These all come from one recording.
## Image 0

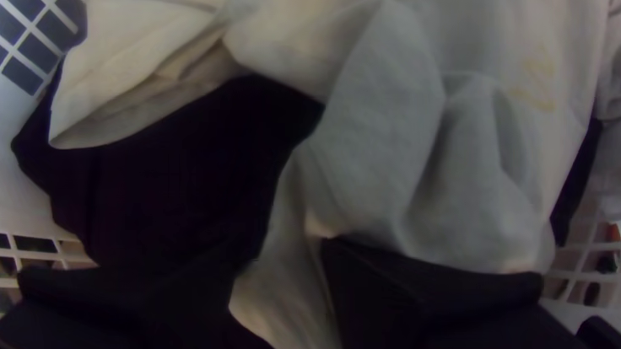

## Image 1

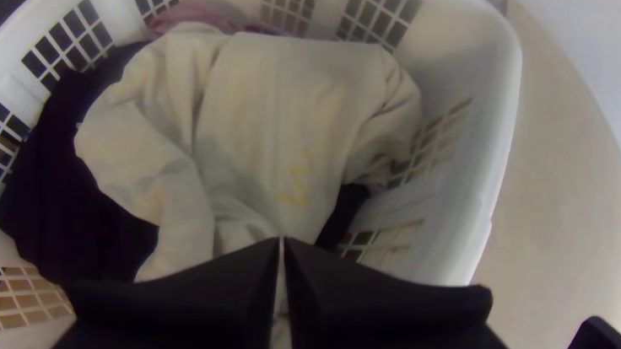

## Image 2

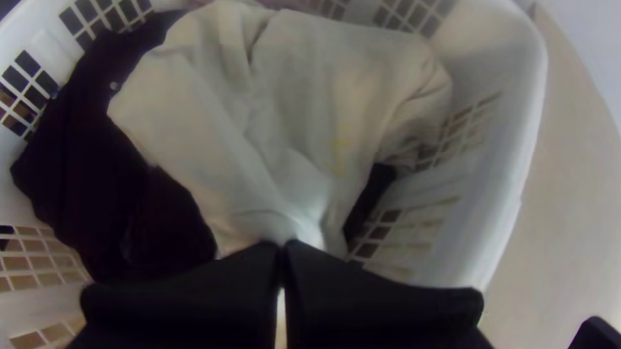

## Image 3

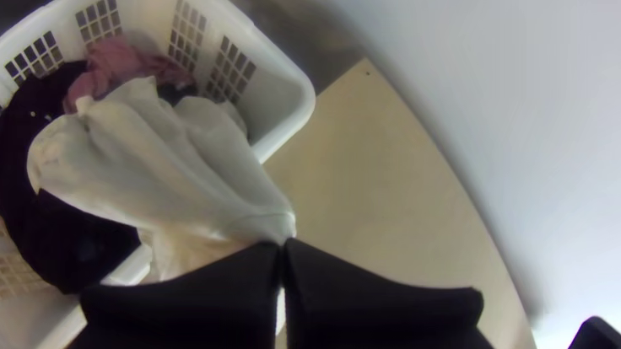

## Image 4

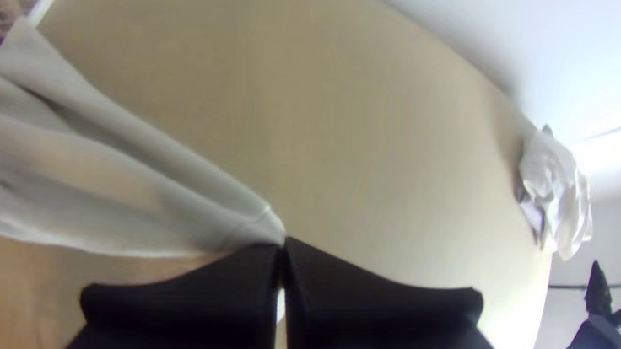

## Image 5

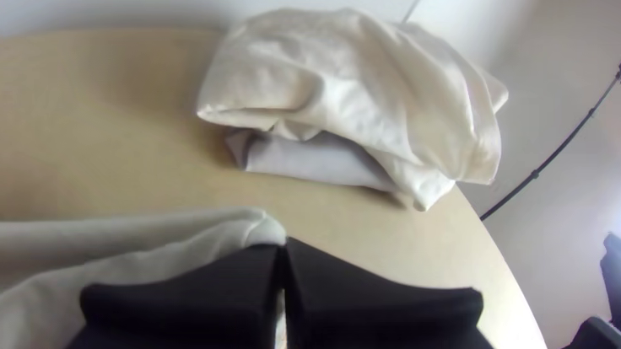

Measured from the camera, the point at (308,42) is 21 cm away.
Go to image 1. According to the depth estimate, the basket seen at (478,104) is 20 cm from the camera.
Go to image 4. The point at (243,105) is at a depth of 31 cm.
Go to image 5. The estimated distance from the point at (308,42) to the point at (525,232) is 110 cm.
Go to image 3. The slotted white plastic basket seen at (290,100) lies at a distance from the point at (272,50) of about 7 cm.
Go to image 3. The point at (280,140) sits 34 cm from the camera.
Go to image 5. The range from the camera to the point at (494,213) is 97 cm.
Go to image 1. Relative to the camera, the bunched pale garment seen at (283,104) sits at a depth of 26 cm.
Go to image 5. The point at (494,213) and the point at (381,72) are 103 cm apart.
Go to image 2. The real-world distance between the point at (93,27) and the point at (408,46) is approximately 34 cm.
